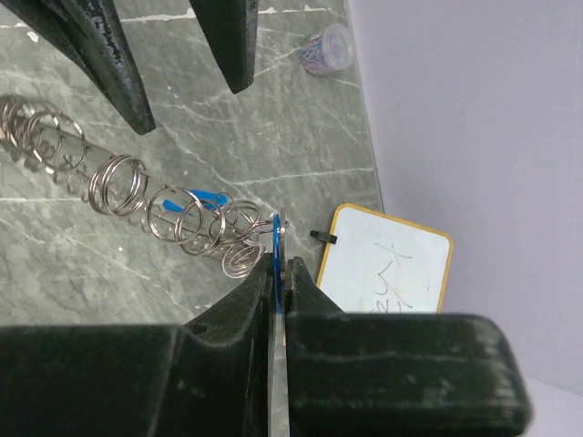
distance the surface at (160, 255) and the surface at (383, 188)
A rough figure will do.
458 millimetres
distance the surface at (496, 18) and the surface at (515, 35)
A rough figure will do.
33 millimetres
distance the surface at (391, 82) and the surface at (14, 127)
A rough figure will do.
530 millimetres
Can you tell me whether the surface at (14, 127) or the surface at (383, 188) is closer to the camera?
The surface at (14, 127)
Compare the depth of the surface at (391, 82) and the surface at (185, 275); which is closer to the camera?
The surface at (185, 275)
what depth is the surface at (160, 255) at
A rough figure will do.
395 millimetres
